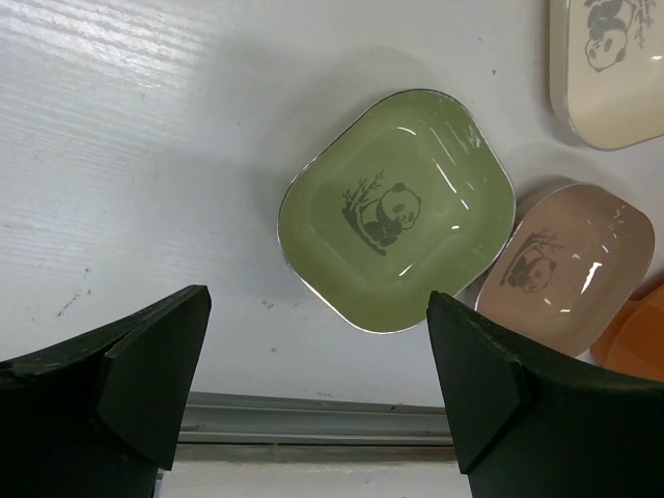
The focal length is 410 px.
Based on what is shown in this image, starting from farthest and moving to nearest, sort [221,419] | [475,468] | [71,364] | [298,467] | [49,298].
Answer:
[298,467] > [221,419] > [49,298] > [475,468] > [71,364]

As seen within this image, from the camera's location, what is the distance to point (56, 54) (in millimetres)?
208

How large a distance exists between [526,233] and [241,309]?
233 mm

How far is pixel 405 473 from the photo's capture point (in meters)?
0.402

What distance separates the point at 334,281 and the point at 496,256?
0.380 feet

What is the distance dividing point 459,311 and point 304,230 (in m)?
0.171

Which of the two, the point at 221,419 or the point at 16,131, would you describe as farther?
the point at 221,419

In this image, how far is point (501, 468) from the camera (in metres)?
0.084

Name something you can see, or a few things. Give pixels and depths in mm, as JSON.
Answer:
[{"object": "brown dish", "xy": [576, 261], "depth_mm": 354}, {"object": "green dish", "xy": [396, 206], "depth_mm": 289}]

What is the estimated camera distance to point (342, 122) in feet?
0.847

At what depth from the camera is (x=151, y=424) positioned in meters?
0.106

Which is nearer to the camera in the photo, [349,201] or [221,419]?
[349,201]

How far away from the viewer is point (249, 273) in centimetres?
28.2

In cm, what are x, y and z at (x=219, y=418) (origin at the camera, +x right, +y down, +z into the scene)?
(-9.2, 13.5, 33.0)

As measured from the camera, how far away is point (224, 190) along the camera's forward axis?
0.256 metres

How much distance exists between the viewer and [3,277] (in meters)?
0.244

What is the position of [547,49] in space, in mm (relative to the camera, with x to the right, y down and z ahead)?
(146, -138, 273)

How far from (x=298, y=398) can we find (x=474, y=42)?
11.61 inches
